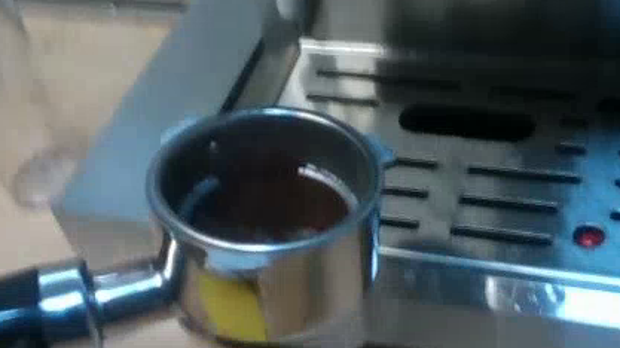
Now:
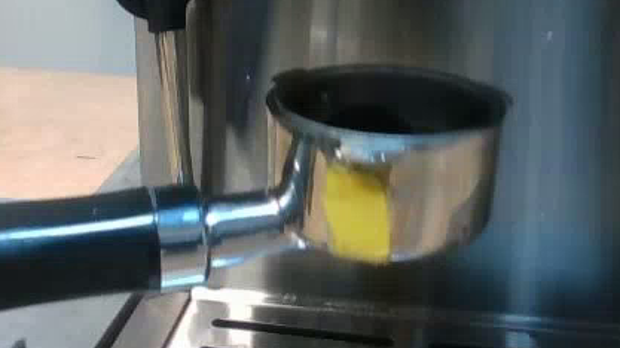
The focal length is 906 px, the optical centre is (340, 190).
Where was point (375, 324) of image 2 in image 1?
[450, 69]
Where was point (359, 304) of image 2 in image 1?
[438, 51]
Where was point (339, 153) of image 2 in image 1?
moved
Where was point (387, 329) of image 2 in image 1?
[459, 73]
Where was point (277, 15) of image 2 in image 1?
out of view
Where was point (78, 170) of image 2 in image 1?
out of view
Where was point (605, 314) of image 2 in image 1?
out of view
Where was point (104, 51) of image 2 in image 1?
out of view
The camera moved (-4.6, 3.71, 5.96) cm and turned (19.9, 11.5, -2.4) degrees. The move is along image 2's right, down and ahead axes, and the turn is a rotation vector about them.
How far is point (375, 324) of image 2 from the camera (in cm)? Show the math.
Same point in image 1: (450, 69)
Lens distortion: small
With the camera's turn undone = (450, 69) rotated by (-19.9, -11.5, 2.4) degrees = (264, 389)
Parallax in x = 264 − 375 = -111 px
Pixels from centre = 264 − 340 = -76 px
Depth = (focal length × move right − pixels from centre × move ahead) ÷ parallax = (906 × (-4.6) − (-76) × 5.96) ÷ (-111) = (-4167.6 − (-452.96)) ÷ (-111) = -3714.64 ÷ (-111) = 33.5 cm
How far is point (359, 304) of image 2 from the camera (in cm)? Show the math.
Same point in image 1: (438, 51)
Lens distortion: small
With the camera's turn undone = (438, 51) rotated by (-19.9, -11.5, 2.4) degrees = (253, 370)
Parallax in x = 253 − 359 = -106 px
Pixels from centre = 253 − 340 = -87 px
Depth = (focal length × move right − pixels from centre × move ahead) ÷ parallax = (906 × (-4.6) − (-87) × 5.96) ÷ (-106) = (-4167.6 − (-518.52)) ÷ (-106) = -3649.08 ÷ (-106) = 34.4 cm
